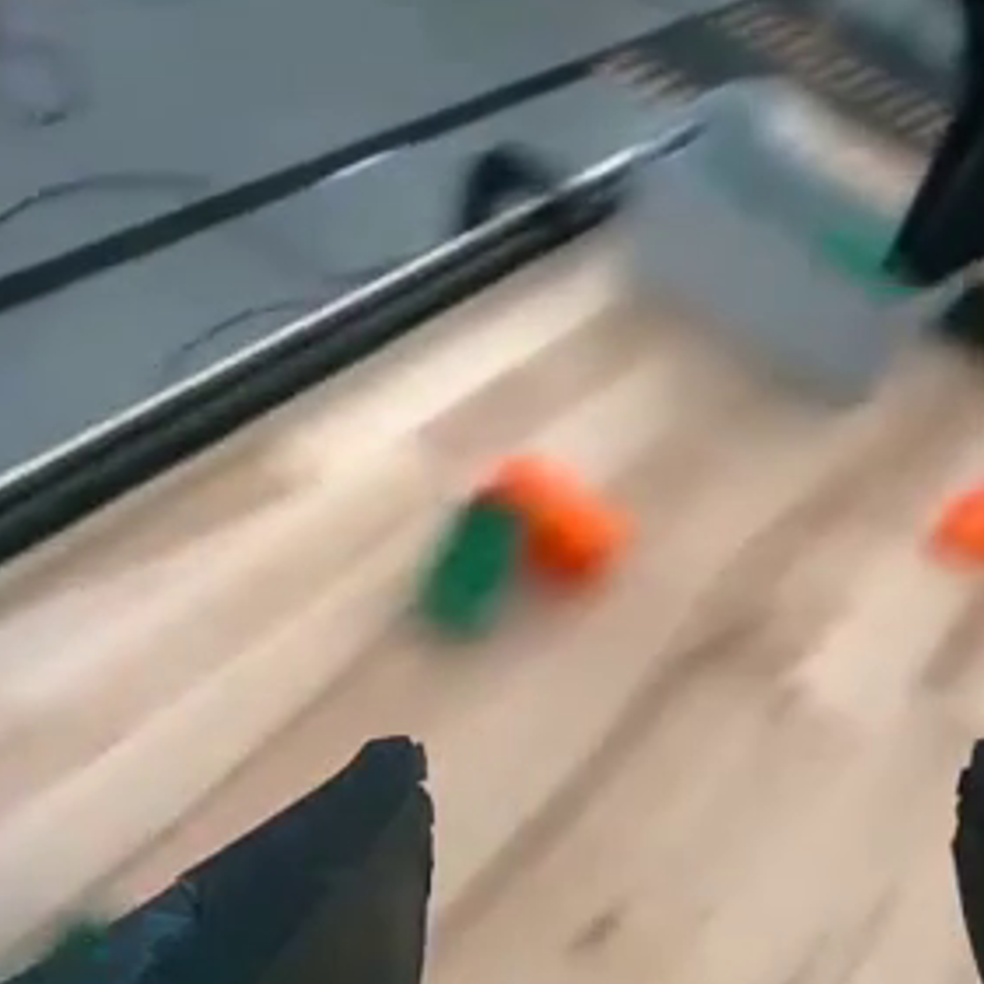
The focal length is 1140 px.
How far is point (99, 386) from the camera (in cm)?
167.3
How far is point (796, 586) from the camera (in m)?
0.555
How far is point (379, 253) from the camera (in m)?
2.044
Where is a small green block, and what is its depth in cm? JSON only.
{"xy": [481, 551], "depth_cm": 49.2}
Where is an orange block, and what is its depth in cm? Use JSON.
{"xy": [579, 530], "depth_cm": 50.3}
